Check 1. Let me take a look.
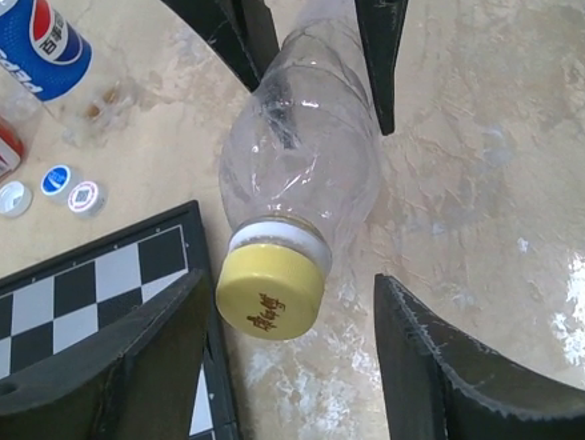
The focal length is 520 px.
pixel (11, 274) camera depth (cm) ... 43.7
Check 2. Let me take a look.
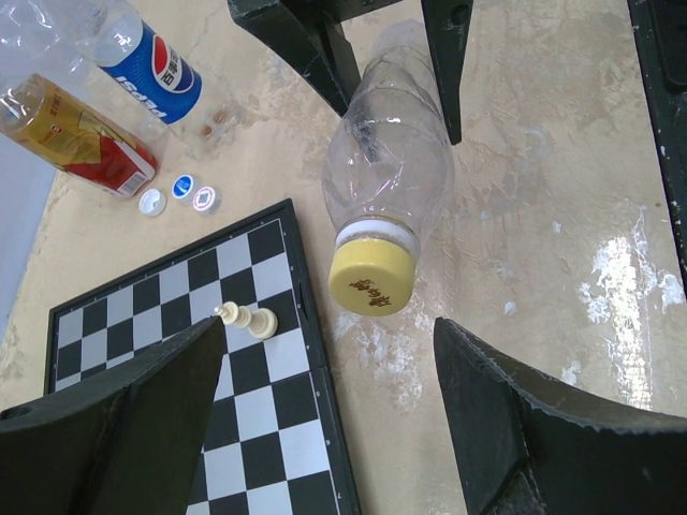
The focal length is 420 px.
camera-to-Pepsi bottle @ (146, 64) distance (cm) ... 36.1
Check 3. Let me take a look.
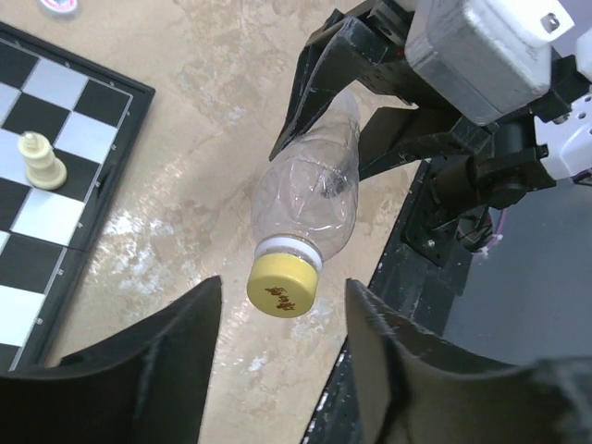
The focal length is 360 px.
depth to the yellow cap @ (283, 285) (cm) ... 14.8
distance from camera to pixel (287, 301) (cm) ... 15.3
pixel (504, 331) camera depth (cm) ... 47.3
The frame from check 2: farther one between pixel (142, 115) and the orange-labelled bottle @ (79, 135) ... pixel (142, 115)
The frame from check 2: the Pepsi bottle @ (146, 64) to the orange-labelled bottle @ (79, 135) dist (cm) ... 12.3
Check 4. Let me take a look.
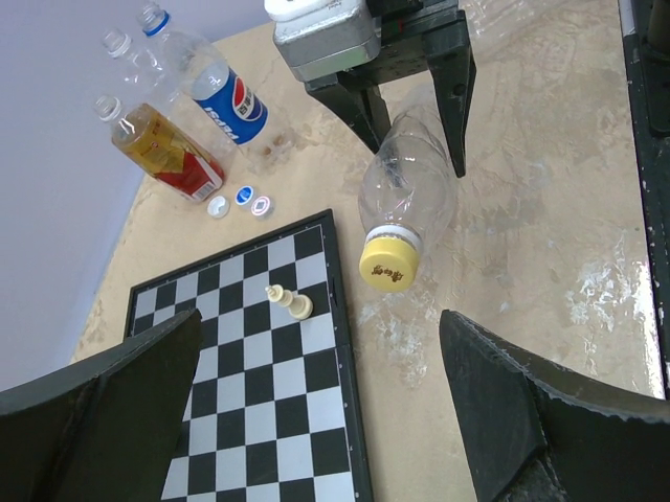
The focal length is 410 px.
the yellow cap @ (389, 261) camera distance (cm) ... 20.3
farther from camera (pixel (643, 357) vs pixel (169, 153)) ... pixel (169, 153)
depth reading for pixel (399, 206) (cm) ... 22.1
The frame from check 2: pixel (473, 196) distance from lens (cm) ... 34.3
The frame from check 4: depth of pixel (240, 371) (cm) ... 42.5
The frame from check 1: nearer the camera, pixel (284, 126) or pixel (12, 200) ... pixel (284, 126)
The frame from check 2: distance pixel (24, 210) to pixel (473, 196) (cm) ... 60.6
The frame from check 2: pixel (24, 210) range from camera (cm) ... 57.9
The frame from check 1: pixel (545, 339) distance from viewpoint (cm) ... 28.8
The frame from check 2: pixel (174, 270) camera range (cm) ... 41.3
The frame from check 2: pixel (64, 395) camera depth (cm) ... 8.3
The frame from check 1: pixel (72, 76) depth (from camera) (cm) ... 41.0
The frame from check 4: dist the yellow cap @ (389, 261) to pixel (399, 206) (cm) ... 3.5
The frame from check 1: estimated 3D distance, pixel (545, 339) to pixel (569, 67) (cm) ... 19.5
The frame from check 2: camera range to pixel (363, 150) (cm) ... 16.3
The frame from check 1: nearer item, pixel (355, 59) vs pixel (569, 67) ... pixel (355, 59)
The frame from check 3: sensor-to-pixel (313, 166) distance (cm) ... 18.1
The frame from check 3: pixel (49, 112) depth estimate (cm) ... 28.2
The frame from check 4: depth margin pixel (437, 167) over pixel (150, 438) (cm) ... 12.7
